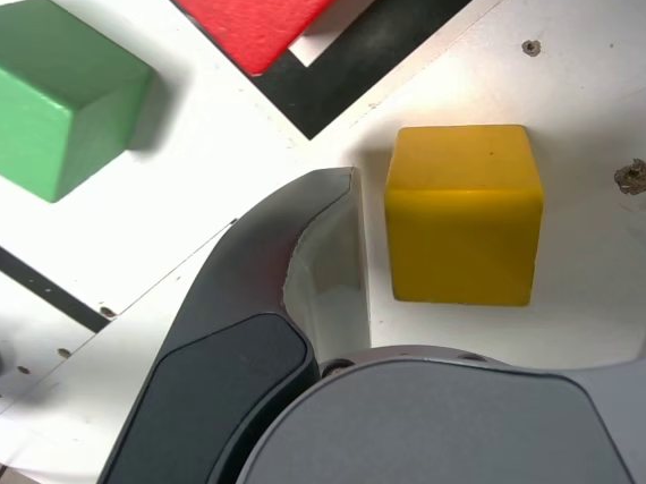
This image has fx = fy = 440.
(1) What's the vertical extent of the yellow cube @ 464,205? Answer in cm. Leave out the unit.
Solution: 4.1
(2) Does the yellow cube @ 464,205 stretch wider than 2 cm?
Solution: yes
